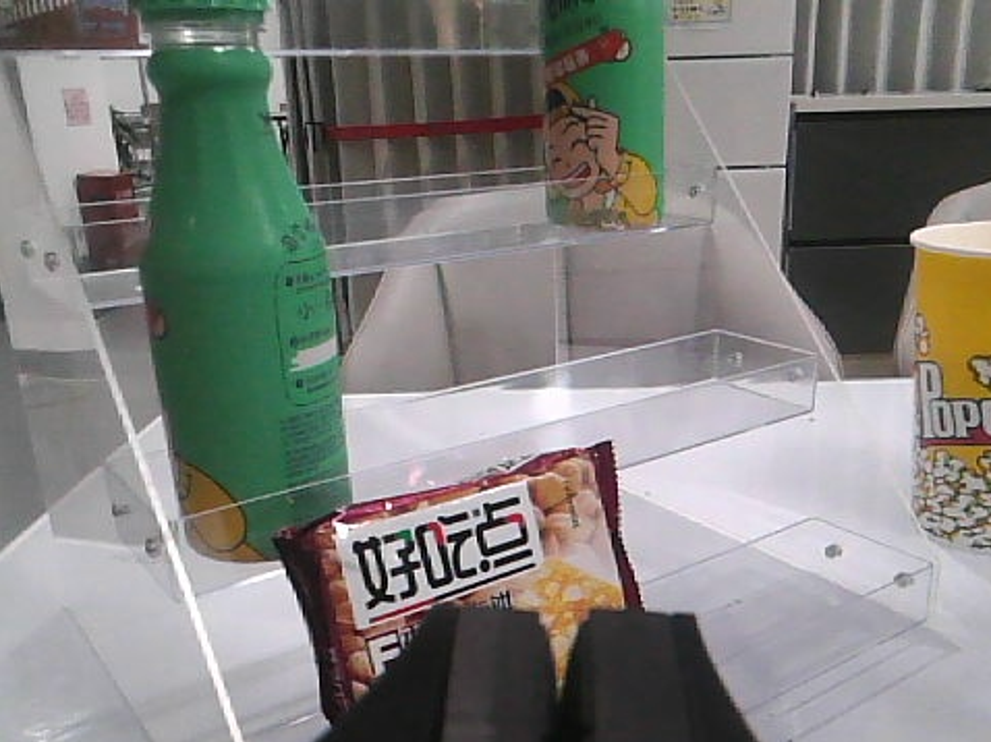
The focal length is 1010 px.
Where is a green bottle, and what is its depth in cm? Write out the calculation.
Pixel: (237, 280)
Endpoints: (144, 288), (327, 261)
Size in pixels = √((327 - 144)² + (288 - 261)²) = 185 px
Actual size ≈ 6.2 cm
Distance = focal length × actual size / size in pixels = 1010 × 6.2 / 185 = 33.8 cm
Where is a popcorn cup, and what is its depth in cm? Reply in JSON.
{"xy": [987, 430], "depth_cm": 57.0}
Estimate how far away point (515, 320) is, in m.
1.075
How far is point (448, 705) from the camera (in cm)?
9.3
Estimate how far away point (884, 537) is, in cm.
62.3
